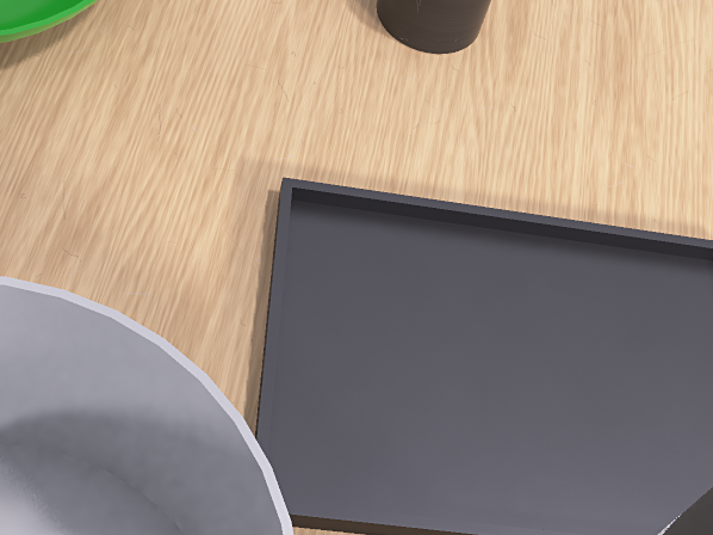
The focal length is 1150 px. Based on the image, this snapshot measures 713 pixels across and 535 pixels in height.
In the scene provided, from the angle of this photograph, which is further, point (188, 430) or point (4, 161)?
point (4, 161)

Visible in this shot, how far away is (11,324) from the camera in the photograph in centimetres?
36.6

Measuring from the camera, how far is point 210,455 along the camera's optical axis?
1.202 feet

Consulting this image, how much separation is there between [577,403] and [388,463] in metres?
0.09

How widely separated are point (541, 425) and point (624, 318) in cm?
7.3

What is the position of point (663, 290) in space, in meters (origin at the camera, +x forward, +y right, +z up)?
(0.536, 0.144, -0.011)

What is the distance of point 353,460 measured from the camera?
1.509 ft

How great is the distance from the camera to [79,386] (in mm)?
390

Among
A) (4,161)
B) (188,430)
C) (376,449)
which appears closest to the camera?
(188,430)

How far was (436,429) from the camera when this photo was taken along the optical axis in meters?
0.47

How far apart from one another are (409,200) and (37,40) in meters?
0.20

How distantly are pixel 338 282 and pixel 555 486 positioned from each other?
12.7 centimetres

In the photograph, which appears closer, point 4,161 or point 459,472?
point 459,472

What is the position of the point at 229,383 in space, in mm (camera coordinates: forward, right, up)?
(472, -52, -48)

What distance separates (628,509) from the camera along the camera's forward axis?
47.0 cm

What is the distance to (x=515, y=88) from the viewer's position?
59.4 cm

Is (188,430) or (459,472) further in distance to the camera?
(459,472)

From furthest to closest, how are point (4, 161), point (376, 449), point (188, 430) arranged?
point (4, 161) > point (376, 449) > point (188, 430)

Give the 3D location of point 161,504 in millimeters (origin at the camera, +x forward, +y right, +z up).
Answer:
(430, -73, -89)

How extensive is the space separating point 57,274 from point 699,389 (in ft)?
0.93

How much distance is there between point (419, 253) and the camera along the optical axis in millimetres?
521

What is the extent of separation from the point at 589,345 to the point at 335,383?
0.389 feet

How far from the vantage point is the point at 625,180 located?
573 millimetres
